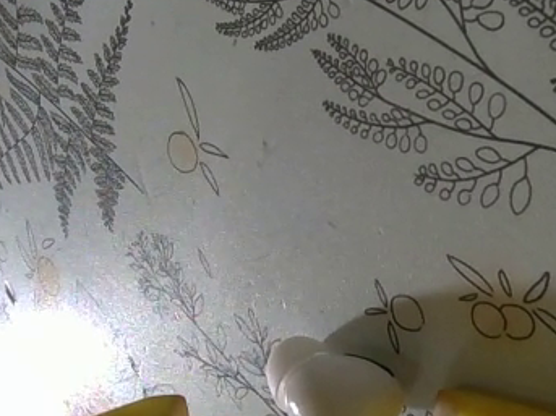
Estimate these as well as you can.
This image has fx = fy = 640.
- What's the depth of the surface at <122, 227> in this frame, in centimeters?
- 13.9 cm.
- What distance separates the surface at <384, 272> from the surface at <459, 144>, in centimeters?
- 2.3 cm.
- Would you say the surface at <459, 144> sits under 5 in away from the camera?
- Yes.
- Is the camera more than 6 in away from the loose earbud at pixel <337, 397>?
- No.
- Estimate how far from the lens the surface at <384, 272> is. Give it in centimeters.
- 9.5 cm.
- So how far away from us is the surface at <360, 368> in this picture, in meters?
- 0.094 m.
